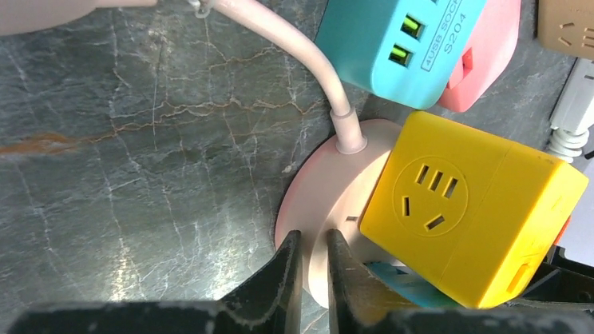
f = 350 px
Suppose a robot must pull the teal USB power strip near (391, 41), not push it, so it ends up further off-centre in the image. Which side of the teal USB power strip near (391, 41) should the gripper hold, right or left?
right
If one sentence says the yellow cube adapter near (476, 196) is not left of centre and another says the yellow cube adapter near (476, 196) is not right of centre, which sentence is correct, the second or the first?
the first
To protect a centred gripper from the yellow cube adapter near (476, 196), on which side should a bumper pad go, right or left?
right
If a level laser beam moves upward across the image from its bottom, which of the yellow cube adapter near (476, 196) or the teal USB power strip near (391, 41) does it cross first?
the yellow cube adapter
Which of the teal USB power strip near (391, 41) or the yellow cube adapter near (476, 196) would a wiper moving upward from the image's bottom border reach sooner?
the yellow cube adapter
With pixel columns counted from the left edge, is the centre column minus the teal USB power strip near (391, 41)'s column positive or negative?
negative
